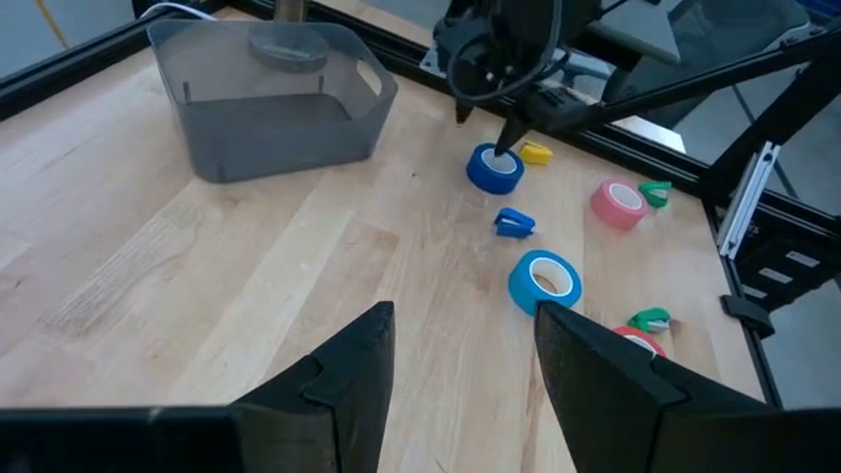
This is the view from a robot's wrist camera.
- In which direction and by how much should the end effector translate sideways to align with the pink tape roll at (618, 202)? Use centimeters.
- right: 21 centimetres
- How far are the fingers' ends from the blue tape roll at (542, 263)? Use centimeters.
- 30 centimetres
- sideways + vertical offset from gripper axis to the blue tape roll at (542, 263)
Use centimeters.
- right: 10 centimetres, down: 10 centimetres
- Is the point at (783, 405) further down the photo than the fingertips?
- yes
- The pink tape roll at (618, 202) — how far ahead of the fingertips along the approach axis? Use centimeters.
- 38 centimetres
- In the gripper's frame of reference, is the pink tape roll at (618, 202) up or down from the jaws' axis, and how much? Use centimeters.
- down: 7 centimetres
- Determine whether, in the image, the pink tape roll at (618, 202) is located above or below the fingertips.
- above
